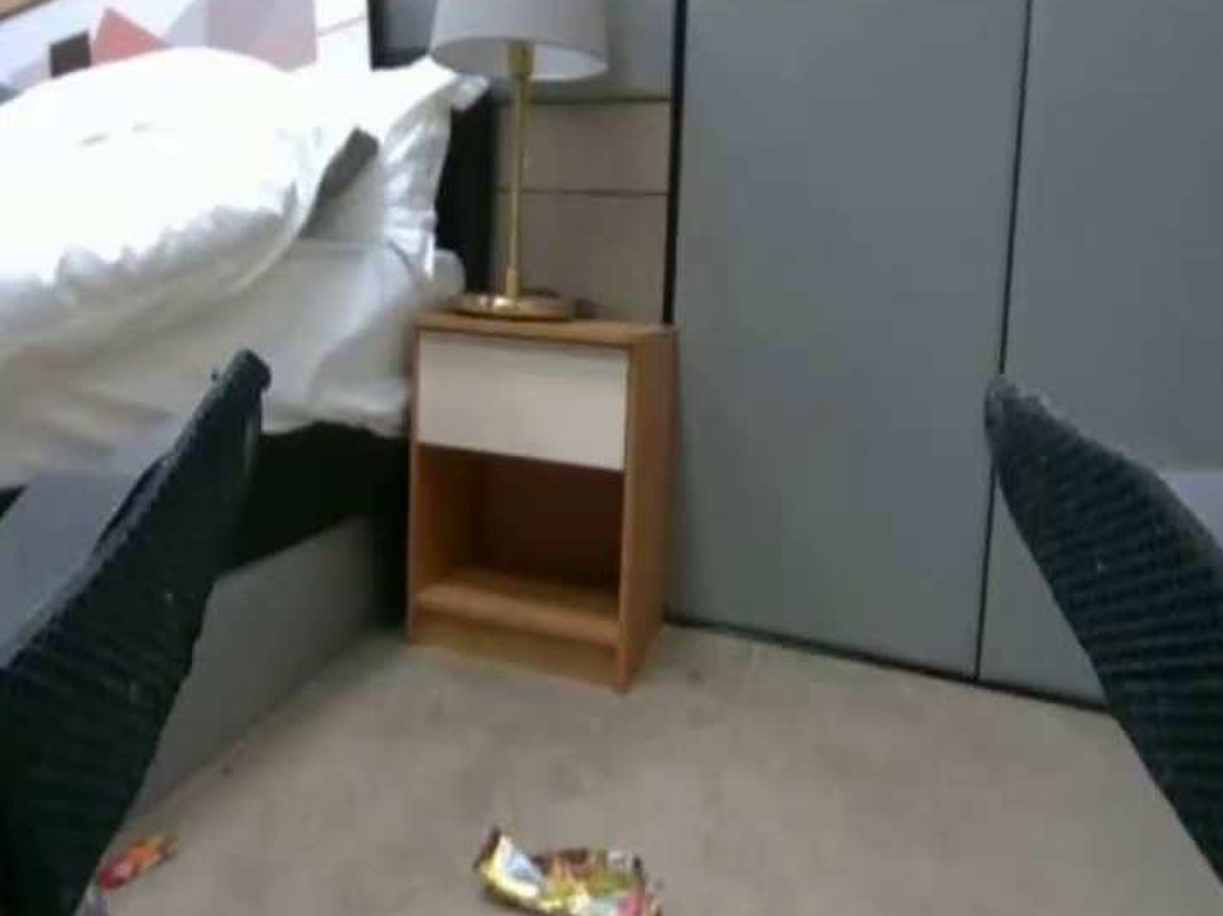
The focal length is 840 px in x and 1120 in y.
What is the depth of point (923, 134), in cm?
136.6
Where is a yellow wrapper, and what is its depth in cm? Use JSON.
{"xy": [594, 889], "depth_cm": 86.6}
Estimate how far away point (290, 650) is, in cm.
123.7
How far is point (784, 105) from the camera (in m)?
1.436
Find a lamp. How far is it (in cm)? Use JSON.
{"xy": [520, 0], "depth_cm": 133.2}
